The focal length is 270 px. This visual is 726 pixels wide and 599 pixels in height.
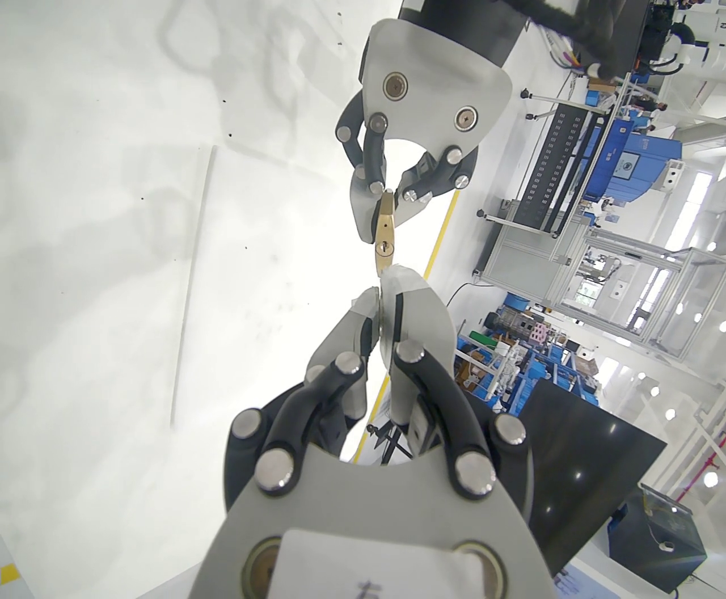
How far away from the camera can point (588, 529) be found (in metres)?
1.702

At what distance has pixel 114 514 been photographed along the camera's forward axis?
270mm

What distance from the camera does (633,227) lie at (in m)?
4.946

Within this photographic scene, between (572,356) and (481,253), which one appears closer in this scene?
(481,253)

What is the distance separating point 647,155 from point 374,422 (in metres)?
5.375

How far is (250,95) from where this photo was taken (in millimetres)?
214

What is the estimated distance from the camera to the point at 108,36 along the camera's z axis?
0.460 feet

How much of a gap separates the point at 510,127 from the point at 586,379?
4.808 metres

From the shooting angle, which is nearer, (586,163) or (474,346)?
(586,163)

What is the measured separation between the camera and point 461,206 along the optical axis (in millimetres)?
2228

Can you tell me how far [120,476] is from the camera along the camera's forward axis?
0.260 metres

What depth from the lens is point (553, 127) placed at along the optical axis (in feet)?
6.976

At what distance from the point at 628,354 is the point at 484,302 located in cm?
330.5

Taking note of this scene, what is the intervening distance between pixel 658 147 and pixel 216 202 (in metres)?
5.990

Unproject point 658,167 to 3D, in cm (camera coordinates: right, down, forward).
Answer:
(448.3, -182.1, 380.4)

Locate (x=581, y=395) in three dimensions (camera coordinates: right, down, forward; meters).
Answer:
(3.400, 1.750, 4.113)

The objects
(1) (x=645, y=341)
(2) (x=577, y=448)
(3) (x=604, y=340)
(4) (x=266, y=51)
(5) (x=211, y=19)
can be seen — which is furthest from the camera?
(3) (x=604, y=340)

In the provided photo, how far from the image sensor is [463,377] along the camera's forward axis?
10.339ft

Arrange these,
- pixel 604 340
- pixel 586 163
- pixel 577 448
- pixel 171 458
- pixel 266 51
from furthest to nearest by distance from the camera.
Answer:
pixel 604 340 → pixel 586 163 → pixel 577 448 → pixel 171 458 → pixel 266 51

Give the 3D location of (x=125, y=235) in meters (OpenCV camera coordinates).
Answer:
(-0.184, -0.038, 0.192)

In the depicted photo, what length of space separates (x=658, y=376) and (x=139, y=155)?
24.220 ft

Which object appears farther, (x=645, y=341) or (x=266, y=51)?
(x=645, y=341)

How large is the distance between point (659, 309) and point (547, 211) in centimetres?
149.3
